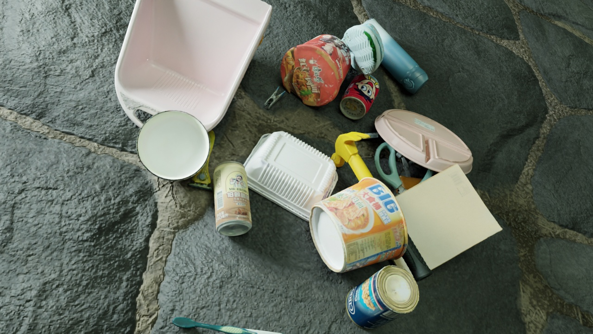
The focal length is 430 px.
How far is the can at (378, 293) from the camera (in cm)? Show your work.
Edge pixels: (347, 314), (415, 280)
Physical span across the view ≈ 12.2 cm
Span in the image = sqrt((415 - 347)^2 + (314 - 280)^2) = 76 px
Depth = focal length * physical span / span in the image = 430 * 12.2 / 76 = 69.0 cm
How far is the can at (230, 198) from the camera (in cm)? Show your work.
Edge pixels: (229, 161), (234, 236)
Physical span across the view ≈ 12.5 cm
Span in the image = sqrt((234 - 229)^2 + (236 - 161)^2) = 75 px
Depth = focal length * physical span / span in the image = 430 * 12.5 / 75 = 71.7 cm
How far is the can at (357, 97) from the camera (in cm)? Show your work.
Edge pixels: (371, 75), (348, 118)
Physical span across the view ≈ 11.0 cm
Span in the image = sqrt((371 - 348)^2 + (118 - 75)^2) = 49 px
Depth = focal length * physical span / span in the image = 430 * 11.0 / 49 = 96.5 cm
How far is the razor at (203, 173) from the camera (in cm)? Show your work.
Edge pixels: (208, 131), (205, 190)
Physical span across the view ≈ 10.5 cm
Span in the image = sqrt((208 - 205)^2 + (190 - 131)^2) = 59 px
Depth = focal length * physical span / span in the image = 430 * 10.5 / 59 = 76.5 cm
